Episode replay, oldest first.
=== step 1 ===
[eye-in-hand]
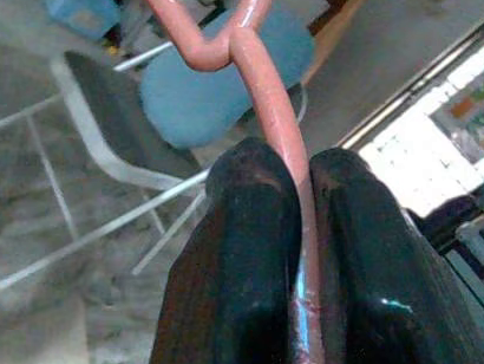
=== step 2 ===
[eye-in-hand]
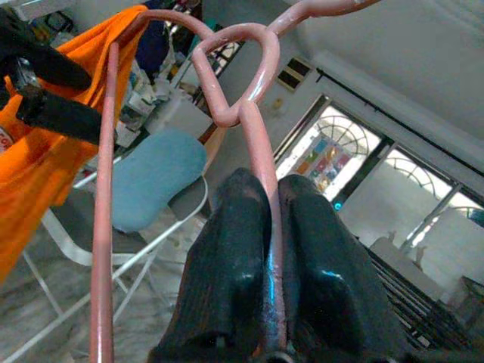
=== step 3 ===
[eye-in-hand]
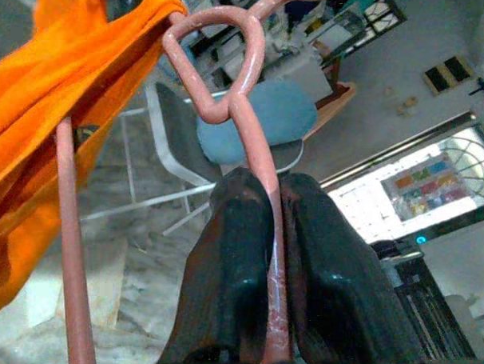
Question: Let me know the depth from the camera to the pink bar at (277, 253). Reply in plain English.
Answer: Measured from the camera, the pink bar at (277, 253) is 7.8 centimeters away.

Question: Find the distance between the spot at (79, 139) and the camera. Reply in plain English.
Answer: From the viewpoint of this photo, the spot at (79, 139) is 16.4 centimeters away.

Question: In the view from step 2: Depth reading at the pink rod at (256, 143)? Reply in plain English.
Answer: The depth of the pink rod at (256, 143) is 9.7 centimeters.

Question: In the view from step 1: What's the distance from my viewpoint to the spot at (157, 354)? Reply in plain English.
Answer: The distance between the camera and the spot at (157, 354) comes out to 6.4 centimeters.

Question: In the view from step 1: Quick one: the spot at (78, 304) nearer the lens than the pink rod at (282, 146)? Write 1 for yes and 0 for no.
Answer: 0

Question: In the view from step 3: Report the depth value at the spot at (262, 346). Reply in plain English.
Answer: The camera sees the spot at (262, 346) at a depth of 6.8 centimeters.

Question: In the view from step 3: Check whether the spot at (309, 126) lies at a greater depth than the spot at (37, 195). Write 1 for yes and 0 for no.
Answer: 1

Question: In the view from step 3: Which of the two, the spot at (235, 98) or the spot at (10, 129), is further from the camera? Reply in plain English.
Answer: Of the pair the spot at (235, 98) and the spot at (10, 129), the one farther out is the spot at (10, 129).

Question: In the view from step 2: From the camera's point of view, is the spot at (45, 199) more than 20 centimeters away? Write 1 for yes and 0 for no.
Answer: 1

